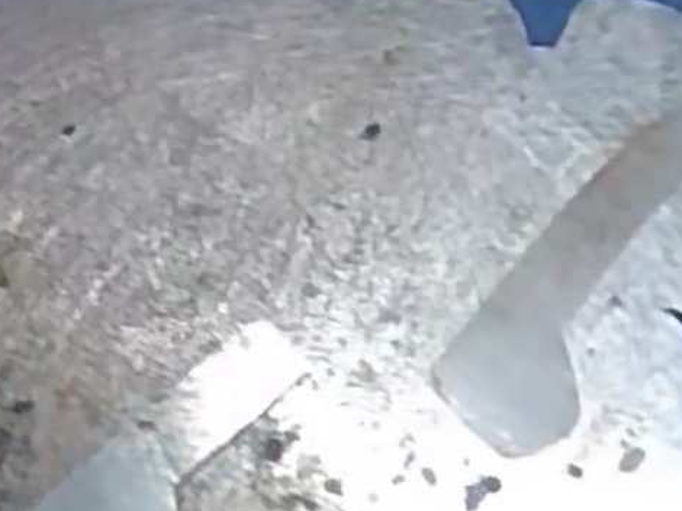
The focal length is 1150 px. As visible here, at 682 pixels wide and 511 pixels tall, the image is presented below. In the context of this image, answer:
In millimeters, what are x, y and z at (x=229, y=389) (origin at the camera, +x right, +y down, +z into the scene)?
(-50, 61, 520)

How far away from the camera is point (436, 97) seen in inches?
23.43

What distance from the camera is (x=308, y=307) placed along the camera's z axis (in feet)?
1.771

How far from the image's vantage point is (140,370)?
523 mm

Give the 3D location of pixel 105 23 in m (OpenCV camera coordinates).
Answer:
(-0.124, -0.122, 0.605)

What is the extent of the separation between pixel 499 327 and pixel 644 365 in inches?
2.69

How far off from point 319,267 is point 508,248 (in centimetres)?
9.1

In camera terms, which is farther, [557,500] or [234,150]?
[234,150]

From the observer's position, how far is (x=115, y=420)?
20.13 inches

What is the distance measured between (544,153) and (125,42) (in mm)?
224

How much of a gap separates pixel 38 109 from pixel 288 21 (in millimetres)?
138

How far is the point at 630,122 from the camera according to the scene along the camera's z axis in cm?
58.9

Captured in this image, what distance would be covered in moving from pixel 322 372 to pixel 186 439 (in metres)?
0.069

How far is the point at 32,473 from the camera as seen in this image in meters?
0.501

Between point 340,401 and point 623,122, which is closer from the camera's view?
point 340,401

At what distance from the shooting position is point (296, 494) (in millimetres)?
503

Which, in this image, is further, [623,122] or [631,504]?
[623,122]

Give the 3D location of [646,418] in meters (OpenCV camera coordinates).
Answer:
(0.138, 0.074, 0.523)

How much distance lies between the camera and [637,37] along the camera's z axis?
605 mm

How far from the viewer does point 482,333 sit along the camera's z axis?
1.764ft

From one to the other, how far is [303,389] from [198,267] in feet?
0.258
